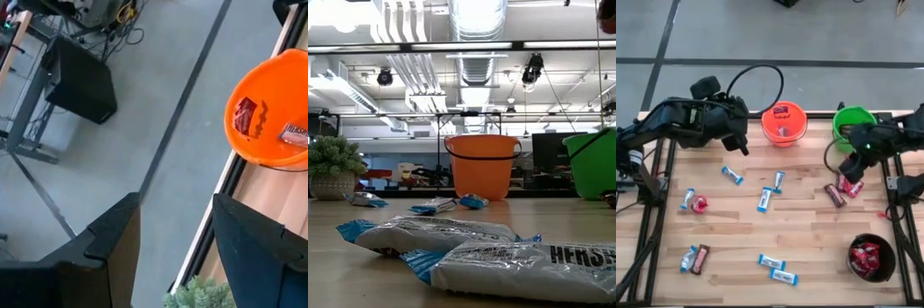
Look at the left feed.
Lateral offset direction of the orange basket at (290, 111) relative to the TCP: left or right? right
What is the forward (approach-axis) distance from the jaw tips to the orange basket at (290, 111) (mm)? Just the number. 382
